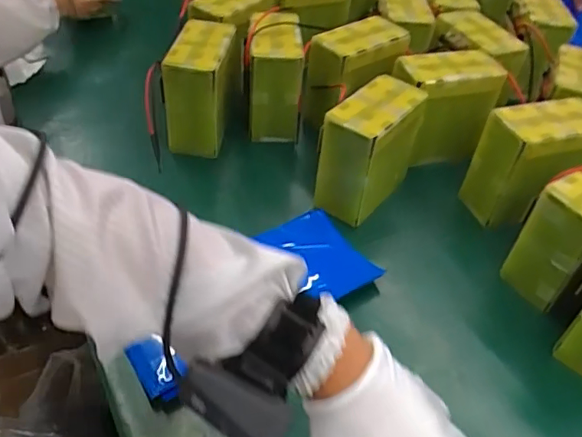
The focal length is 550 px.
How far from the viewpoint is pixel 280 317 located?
1.077 feet

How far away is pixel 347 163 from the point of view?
0.662m

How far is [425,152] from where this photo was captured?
32.48 inches

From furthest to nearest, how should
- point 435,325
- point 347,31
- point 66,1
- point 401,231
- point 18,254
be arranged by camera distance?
point 66,1 → point 347,31 → point 401,231 → point 435,325 → point 18,254

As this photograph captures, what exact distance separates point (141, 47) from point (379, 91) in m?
0.406

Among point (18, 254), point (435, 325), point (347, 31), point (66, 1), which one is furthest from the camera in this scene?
point (66, 1)

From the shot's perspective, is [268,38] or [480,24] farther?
[480,24]

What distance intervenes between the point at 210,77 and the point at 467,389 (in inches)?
19.15

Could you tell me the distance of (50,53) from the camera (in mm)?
918

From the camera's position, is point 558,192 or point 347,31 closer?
point 558,192

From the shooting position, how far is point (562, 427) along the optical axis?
554 millimetres

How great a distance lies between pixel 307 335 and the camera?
328mm

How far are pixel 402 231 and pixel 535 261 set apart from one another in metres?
0.175

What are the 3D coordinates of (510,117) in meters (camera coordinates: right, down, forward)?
(0.271, -0.124, 0.684)

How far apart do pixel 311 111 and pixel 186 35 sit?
20.9cm

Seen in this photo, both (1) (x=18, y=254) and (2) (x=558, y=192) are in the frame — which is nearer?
(1) (x=18, y=254)

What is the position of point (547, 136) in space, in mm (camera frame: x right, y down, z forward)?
(305, -98, 662)

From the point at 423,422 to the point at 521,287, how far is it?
1.216 feet

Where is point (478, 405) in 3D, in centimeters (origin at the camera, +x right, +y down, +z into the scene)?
(19.2, 19.1, 56.2)

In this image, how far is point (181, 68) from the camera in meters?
0.709

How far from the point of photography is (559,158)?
0.679 meters

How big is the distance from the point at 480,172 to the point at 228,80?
0.380 m

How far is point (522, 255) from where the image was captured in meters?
0.641
